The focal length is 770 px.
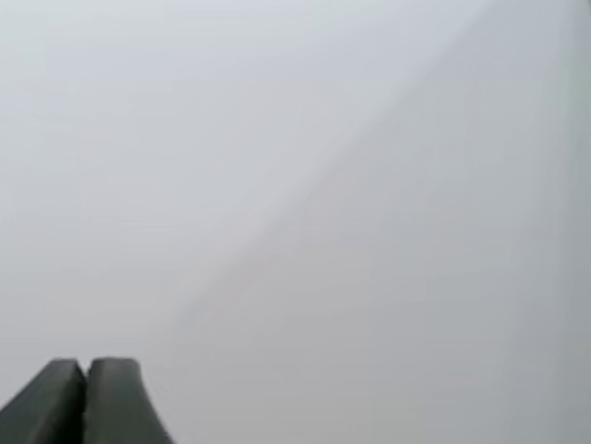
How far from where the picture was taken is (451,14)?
0.594 metres

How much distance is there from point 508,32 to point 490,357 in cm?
24.3

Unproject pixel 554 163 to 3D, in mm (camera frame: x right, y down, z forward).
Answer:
(183, -43, 583)

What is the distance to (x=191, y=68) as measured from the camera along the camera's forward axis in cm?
53.6

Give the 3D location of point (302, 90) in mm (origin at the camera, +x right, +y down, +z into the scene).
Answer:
(4, -94, 551)

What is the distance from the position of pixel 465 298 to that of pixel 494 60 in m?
0.182

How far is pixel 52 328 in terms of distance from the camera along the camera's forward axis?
475mm

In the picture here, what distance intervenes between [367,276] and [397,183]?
0.070 meters

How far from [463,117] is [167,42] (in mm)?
219

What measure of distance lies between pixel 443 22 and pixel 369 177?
0.139 metres

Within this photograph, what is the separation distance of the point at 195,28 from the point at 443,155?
0.650ft

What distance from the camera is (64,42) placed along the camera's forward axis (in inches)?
20.44

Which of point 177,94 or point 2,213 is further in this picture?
point 177,94

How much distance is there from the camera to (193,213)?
0.512 metres

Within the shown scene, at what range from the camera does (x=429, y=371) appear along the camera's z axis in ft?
1.724

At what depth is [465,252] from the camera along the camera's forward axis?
0.550 metres

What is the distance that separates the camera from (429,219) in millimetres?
550

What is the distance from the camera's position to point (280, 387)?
1.641ft

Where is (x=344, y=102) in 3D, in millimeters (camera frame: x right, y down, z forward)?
(33, -86, 556)

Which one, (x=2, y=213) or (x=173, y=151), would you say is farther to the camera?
(x=173, y=151)
